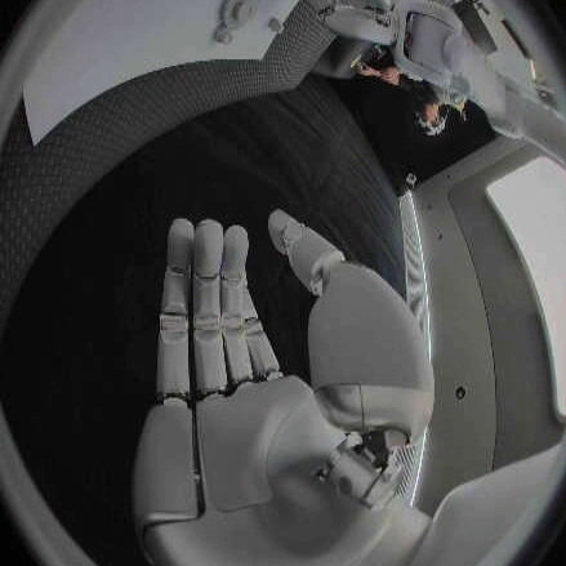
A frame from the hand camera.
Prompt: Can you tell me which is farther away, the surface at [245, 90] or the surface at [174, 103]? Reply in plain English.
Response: The surface at [245, 90] is further away.

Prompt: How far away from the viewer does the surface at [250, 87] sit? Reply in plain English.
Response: The camera is 0.302 m from the surface at [250, 87].

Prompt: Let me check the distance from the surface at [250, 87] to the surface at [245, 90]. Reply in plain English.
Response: About 0.018 m, straight-line.

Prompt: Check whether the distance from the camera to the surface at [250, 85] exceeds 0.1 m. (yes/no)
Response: yes

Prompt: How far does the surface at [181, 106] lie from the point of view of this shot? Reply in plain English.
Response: Close to 0.188 m.

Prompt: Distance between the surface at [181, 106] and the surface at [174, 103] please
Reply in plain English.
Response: Around 0.019 m, point to point.

